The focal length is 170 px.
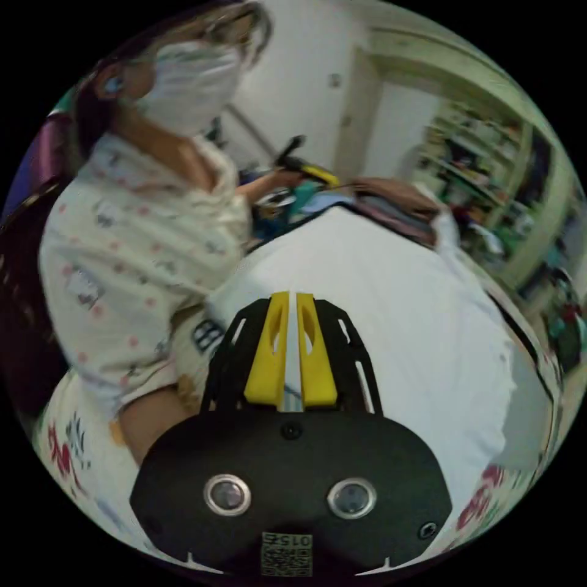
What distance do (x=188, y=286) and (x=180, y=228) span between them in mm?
131

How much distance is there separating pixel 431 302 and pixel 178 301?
0.778m

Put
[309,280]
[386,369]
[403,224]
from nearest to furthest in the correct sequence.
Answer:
[386,369] < [309,280] < [403,224]

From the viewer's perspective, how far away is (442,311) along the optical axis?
19.17 inches

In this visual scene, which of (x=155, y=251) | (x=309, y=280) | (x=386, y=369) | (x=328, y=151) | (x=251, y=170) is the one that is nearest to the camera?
(x=155, y=251)

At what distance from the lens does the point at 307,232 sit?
2.159 feet

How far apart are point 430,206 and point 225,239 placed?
1.022 m

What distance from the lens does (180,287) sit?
334 mm

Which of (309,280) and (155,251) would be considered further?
(309,280)

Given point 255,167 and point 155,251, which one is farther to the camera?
point 255,167

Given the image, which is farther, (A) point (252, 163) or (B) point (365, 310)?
(A) point (252, 163)

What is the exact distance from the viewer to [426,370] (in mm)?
361

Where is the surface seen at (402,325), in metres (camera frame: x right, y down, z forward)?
(0.314, 0.079, 0.445)

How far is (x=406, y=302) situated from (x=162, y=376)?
0.704 m

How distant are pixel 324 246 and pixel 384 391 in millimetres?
500

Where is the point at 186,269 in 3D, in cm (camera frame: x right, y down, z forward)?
(-24.1, -6.5, 34.1)

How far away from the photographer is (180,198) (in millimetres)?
303

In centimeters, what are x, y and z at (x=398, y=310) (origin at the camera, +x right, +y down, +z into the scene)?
(32.2, 3.8, 47.7)

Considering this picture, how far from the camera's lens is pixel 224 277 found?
0.450 m

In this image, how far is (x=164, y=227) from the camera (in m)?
0.271

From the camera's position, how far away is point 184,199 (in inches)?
12.33

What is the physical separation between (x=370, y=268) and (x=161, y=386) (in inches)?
27.25

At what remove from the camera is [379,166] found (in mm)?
3036
